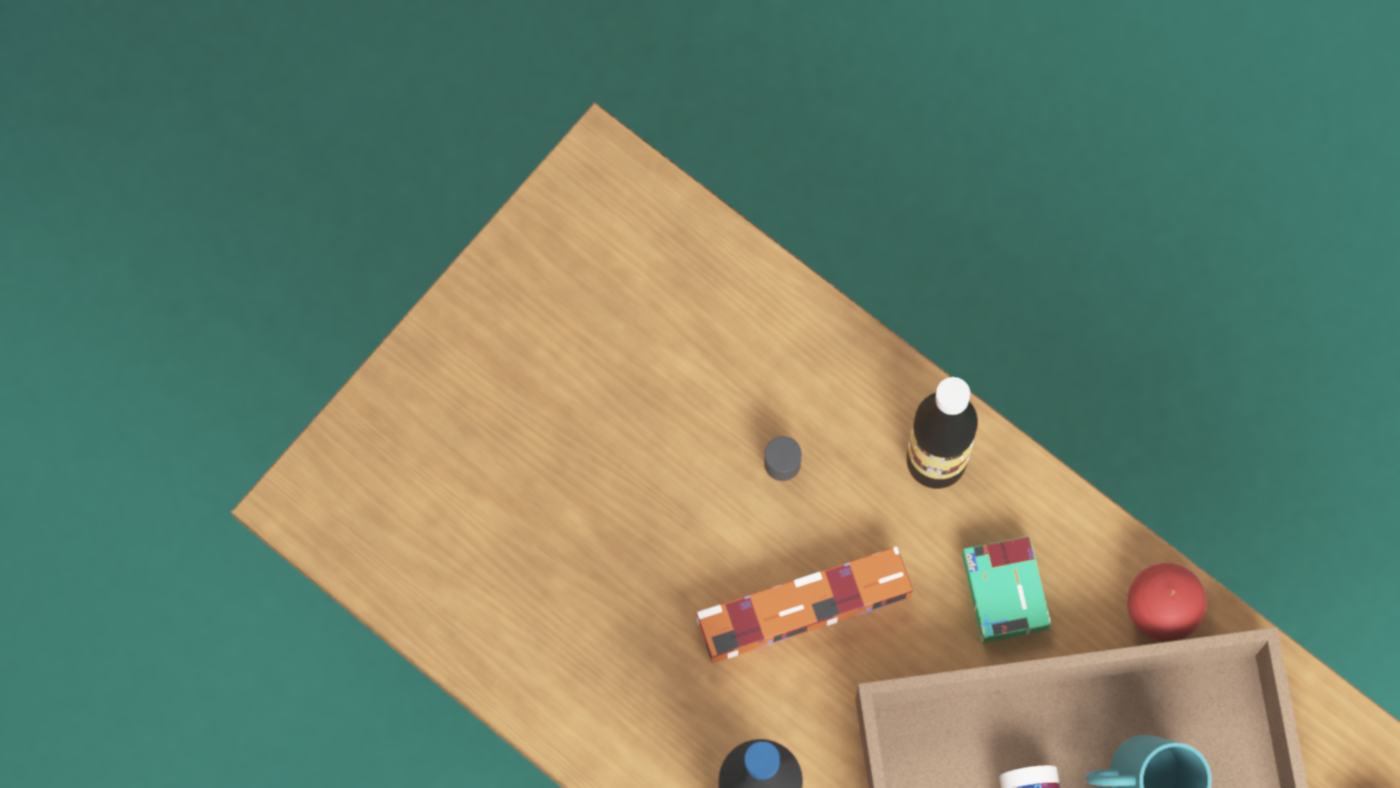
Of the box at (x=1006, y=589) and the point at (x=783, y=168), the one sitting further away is the point at (x=783, y=168).
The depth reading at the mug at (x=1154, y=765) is 2.96 m.
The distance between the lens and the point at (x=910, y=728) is 2.99 m.
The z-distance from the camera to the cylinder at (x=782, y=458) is 3.04 m.
